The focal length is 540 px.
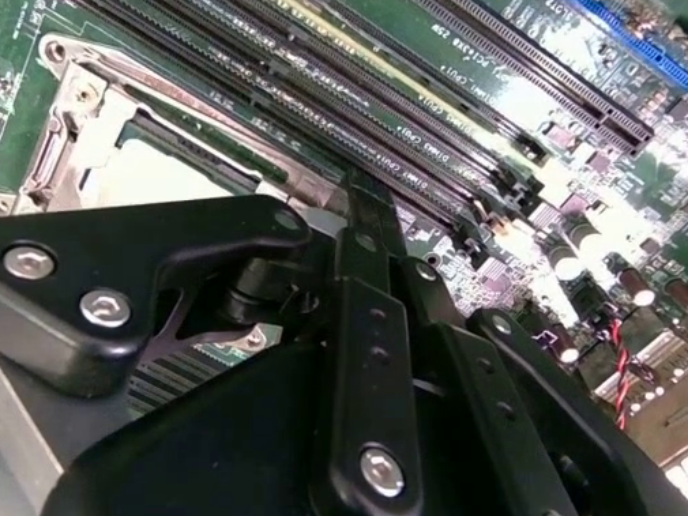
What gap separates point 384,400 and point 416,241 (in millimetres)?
100

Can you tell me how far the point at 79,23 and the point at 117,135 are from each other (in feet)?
0.101

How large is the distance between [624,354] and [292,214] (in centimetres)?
10.7

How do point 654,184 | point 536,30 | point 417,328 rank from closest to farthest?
point 417,328, point 536,30, point 654,184

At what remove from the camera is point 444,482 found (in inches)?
3.01

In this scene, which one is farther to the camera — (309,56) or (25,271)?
(309,56)

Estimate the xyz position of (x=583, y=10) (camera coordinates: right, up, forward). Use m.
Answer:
(0.060, 0.062, 0.135)

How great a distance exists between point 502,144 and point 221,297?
0.295 ft

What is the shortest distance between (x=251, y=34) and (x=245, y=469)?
11.2 centimetres

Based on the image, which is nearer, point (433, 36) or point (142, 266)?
point (142, 266)

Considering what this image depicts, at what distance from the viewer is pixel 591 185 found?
0.528 feet

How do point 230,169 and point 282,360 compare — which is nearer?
point 282,360

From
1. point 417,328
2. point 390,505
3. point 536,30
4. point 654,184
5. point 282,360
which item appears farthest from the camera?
point 654,184

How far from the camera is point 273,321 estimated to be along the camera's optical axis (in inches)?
4.41

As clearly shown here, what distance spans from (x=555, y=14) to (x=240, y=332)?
0.112m

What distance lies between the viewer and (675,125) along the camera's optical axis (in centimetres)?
15.2

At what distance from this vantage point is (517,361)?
0.368 feet

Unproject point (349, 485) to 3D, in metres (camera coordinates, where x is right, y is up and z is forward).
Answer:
(0.001, -0.025, 0.061)

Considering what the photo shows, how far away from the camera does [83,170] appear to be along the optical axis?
6.04 inches

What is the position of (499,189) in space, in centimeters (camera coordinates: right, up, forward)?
(4.3, 1.9, 15.3)

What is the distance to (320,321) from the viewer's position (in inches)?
3.93

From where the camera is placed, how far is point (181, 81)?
14.6 centimetres

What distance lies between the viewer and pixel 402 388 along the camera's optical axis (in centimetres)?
8.0
